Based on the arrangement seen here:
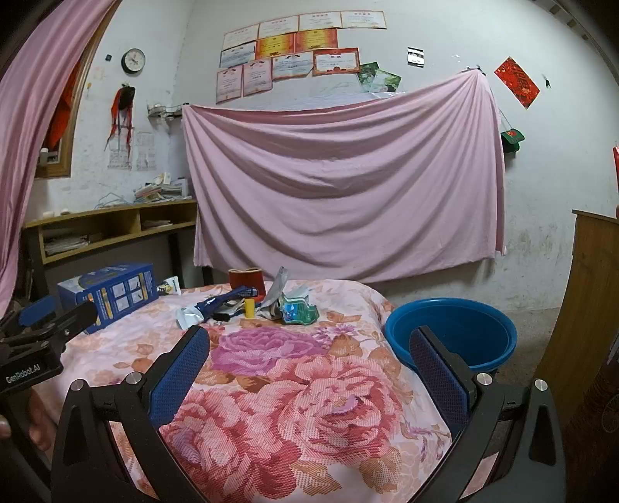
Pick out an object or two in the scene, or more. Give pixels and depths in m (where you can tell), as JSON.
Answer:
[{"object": "blue basin", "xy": [452, 333], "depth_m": 0.468}, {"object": "wooden cabinet", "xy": [580, 309]}, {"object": "green packet", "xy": [300, 312], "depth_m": 0.358}]

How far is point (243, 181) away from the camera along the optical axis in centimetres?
125.1

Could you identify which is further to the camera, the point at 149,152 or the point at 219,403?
the point at 149,152

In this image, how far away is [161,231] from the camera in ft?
3.443

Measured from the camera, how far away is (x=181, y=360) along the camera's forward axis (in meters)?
0.079

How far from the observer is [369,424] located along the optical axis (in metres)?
0.153

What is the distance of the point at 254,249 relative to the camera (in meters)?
1.280

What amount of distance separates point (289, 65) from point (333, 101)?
0.393 meters

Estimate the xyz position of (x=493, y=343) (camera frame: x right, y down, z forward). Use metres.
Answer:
(0.375, 0.172, 0.348)

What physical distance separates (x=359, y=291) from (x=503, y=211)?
110.5 centimetres

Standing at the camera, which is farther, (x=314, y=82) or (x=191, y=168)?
(x=191, y=168)

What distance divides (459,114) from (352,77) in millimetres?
637

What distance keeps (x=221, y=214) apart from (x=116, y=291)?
1011mm

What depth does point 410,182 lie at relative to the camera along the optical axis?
3.611 feet

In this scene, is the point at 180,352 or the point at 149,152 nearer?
the point at 180,352

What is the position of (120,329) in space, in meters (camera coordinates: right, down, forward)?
(-0.295, 0.114, 0.278)

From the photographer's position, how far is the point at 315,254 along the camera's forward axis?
4.055ft

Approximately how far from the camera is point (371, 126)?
106.9cm
